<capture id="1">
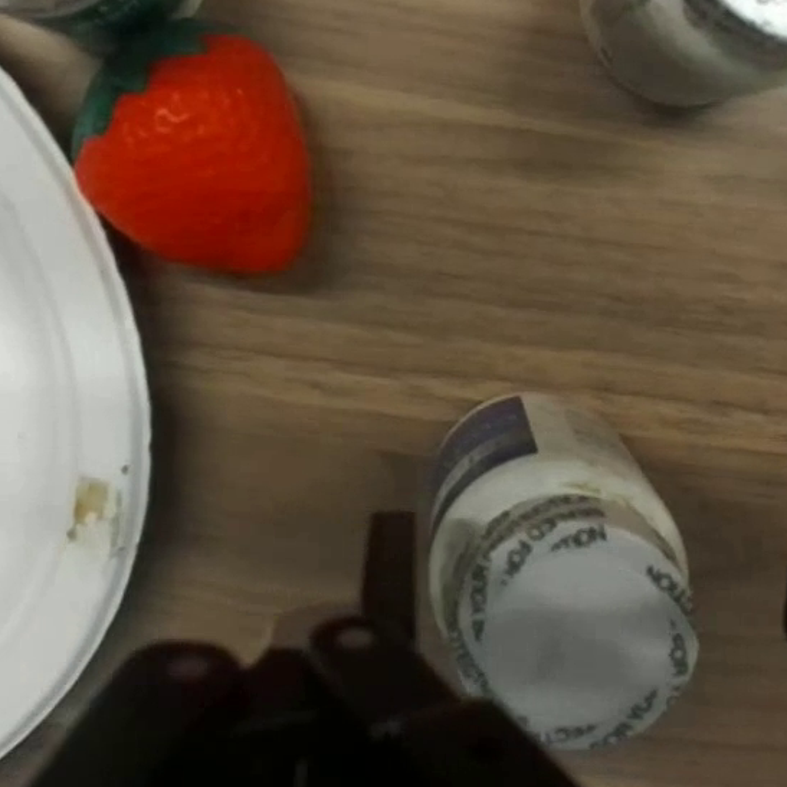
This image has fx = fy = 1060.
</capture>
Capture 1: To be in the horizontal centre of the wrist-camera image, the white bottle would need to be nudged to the left.
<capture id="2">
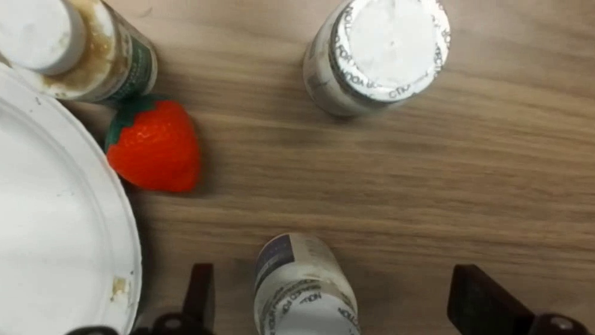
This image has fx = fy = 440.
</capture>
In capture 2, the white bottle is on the left.
